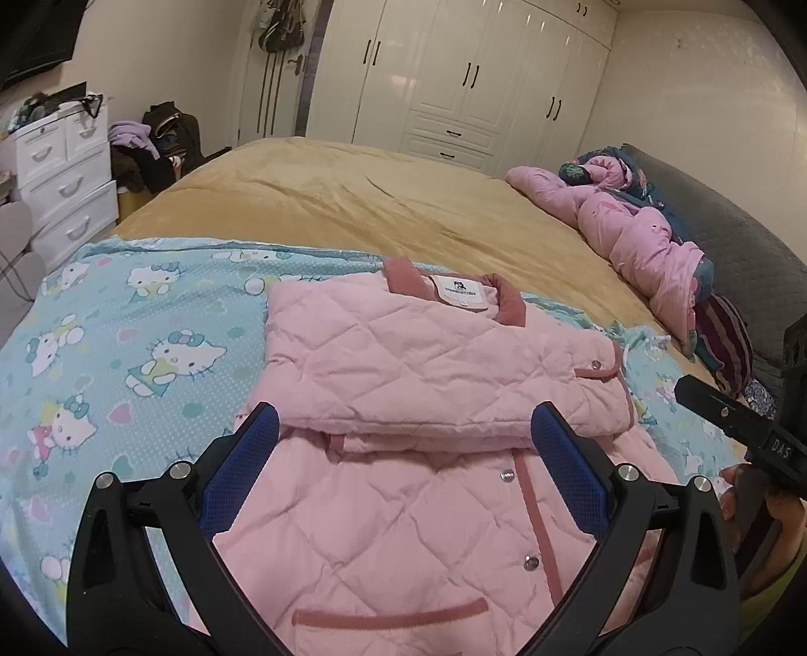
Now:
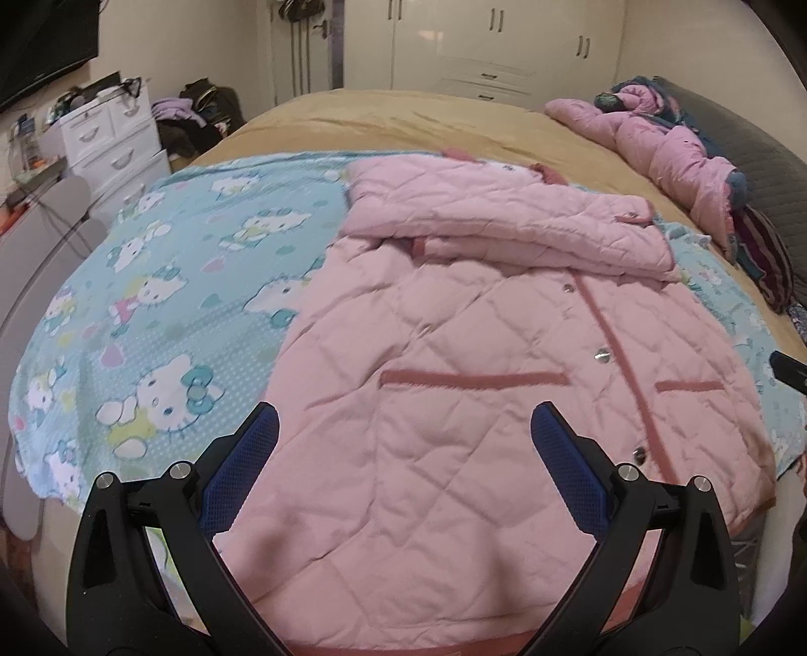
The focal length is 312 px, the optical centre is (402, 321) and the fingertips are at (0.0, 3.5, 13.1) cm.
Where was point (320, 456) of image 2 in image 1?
out of view
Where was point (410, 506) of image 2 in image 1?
out of view
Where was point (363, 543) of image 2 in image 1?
out of view
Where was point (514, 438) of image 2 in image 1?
out of view
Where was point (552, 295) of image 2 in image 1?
[485, 496]
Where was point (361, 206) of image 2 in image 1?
[272, 377]
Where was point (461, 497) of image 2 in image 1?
out of view
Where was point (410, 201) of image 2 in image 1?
[330, 380]
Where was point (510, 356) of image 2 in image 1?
[427, 588]
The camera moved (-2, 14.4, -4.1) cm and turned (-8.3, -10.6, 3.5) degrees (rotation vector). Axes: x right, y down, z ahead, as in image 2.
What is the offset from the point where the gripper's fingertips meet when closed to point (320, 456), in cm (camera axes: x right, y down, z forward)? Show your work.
In image 1: out of view, so can't triangulate
Depth by eye ≈ 15.8 cm
Right of the camera ≈ -4.6 cm
Down from the camera ≈ 7.6 cm
Offset = (right, down, depth) - fingertips = (-4.6, 7.6, 15.8) - (0.0, 3.5, 13.1) = (-4.6, 4.1, 2.7) cm
Between the fingers? no
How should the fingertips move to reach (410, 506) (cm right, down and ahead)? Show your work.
In image 1: out of view, so can't triangulate
Depth by eye ≈ 14.8 cm
Right of the camera ≈ 0.4 cm
Down from the camera ≈ 10.1 cm
Offset = (right, down, depth) - fingertips = (0.4, 10.1, 14.8) - (0.0, 3.5, 13.1) = (0.4, 6.6, 1.7) cm
Between the fingers? no
